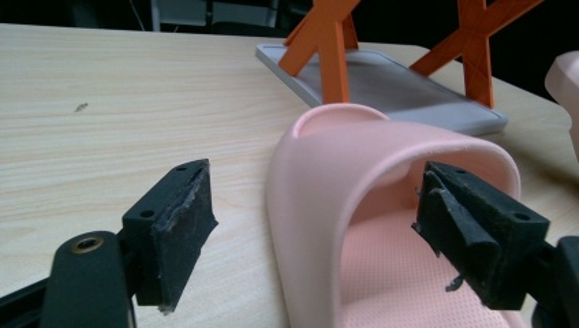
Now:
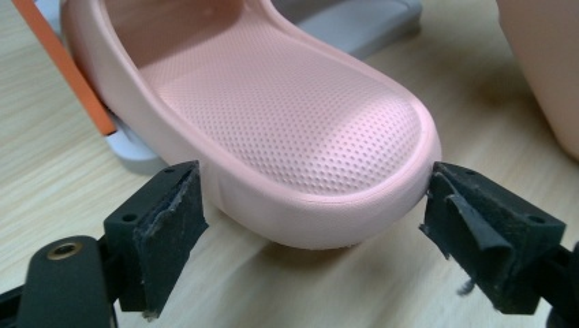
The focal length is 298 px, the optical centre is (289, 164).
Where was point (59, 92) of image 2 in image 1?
[289, 95]
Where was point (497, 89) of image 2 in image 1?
[555, 176]
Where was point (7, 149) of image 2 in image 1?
[272, 113]
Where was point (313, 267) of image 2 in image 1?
hidden
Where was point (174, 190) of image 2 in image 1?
on the gripper
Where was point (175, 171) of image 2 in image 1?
on the gripper
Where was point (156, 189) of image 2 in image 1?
on the gripper
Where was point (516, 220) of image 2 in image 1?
on the gripper
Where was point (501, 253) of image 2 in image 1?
on the gripper
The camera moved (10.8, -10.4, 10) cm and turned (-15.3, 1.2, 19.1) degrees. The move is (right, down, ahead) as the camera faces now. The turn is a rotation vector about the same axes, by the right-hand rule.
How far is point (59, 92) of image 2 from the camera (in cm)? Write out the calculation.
Match in image 1: (289, 95)
Lens distortion: small
With the camera's turn undone = (289, 95) rotated by (15.3, -1.2, -19.1) degrees = (243, 10)
Parallax in x = 243 − 59 = 184 px
Pixels from centre = 243 − 289 = -46 px
Depth = (focal length × move right − pixels from centre × move ahead) ÷ parallax = (298 × 10.8 − (-46) × 10) ÷ 184 = (3218.4 − (-460)) ÷ 184 = 3678.4 ÷ 184 = 20.0 cm
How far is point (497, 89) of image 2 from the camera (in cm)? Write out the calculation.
Match in image 1: (555, 176)
Lens distortion: small
With the camera's turn undone = (555, 176) rotated by (15.3, -1.2, -19.1) degrees = (536, 5)
Parallax in y = 5 − 89 = -84 px
Pixels from centre = 5 − 164 = -159 px
Depth = (focal length × move down − pixels from centre × move ahead) ÷ parallax = (298 × (-10.4) − (-159) × 10) ÷ (-84) = (-3099.2 − (-1590)) ÷ (-84) = -1509.2 ÷ (-84) = 18.0 cm
